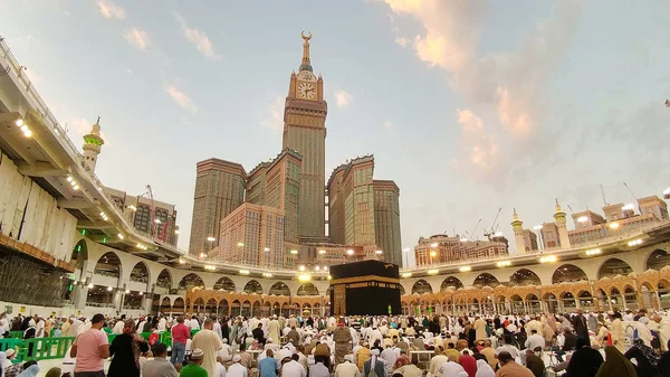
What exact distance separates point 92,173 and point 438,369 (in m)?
20.3

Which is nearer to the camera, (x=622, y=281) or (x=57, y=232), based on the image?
(x=57, y=232)

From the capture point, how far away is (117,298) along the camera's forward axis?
31297mm

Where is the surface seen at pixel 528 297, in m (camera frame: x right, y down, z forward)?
(20.09, 11.23, 39.69)

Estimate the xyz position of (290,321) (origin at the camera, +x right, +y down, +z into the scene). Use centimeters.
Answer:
(-191, 577, 1661)

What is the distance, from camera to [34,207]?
1859cm

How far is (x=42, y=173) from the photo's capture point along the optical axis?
1703cm

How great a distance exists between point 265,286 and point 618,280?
127 feet

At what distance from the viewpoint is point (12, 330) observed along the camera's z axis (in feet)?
48.8

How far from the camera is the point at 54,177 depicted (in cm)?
1878

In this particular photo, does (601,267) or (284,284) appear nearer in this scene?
(601,267)

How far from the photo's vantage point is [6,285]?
17.0 m

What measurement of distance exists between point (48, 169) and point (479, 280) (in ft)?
170

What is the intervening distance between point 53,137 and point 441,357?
16.2 m

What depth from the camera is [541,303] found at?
38.4m

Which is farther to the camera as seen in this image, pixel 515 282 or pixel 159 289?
pixel 515 282

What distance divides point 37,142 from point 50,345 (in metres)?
7.86

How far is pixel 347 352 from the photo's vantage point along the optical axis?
32.0ft

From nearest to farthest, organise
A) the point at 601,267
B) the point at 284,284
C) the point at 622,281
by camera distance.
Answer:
the point at 622,281
the point at 601,267
the point at 284,284

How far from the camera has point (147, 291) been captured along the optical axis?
36219 mm

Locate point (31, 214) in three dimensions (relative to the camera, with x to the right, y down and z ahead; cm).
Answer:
(-1454, 123, 1836)

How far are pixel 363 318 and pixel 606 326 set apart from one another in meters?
13.1

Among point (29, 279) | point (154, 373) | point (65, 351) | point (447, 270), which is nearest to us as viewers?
point (154, 373)
